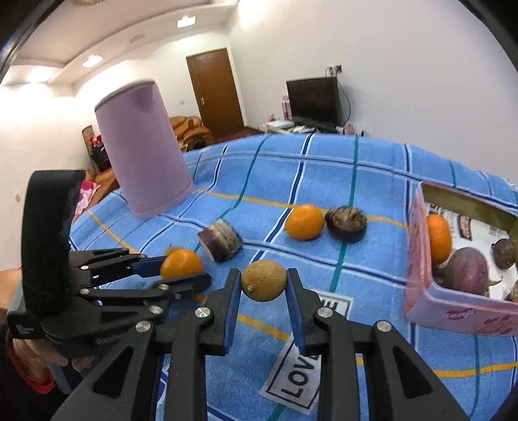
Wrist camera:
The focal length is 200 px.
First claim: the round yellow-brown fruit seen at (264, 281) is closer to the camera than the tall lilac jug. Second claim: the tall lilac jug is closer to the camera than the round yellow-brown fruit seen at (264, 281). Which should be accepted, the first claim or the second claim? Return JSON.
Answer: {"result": "the first claim"}
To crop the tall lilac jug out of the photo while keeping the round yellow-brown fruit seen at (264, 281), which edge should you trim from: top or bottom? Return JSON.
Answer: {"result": "top"}
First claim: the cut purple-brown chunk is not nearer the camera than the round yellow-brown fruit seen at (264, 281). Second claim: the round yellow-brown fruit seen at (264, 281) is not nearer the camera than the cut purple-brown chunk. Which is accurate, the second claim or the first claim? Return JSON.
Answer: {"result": "the first claim"}
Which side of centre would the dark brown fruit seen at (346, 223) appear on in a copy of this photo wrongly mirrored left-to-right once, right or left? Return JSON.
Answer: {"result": "left"}
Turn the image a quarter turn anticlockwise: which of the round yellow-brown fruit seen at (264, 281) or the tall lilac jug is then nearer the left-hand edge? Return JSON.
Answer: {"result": "the tall lilac jug"}
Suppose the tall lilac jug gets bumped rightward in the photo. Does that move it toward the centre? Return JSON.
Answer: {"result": "yes"}
